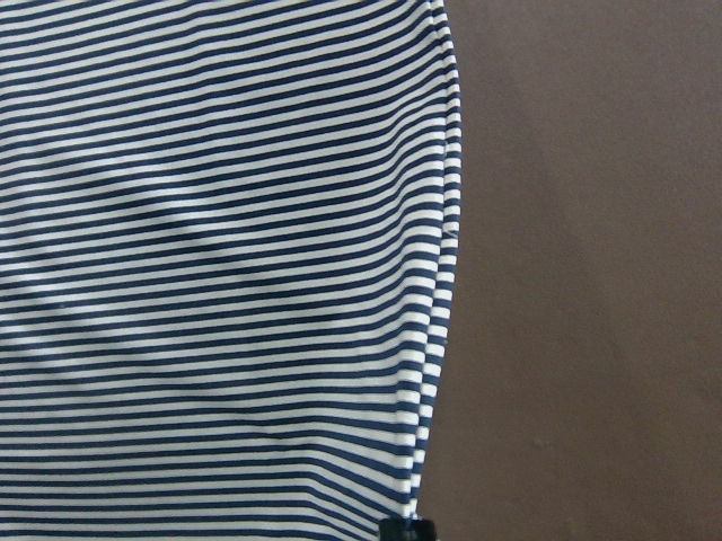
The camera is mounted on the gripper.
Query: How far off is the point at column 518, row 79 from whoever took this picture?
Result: 21.6 cm
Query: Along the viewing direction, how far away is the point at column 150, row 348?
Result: 22.9 cm
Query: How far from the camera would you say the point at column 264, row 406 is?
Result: 21.7 cm
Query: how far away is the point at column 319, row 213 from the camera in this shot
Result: 22.8 cm
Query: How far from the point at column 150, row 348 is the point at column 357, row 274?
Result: 9.7 cm
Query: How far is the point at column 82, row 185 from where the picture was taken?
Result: 24.3 cm
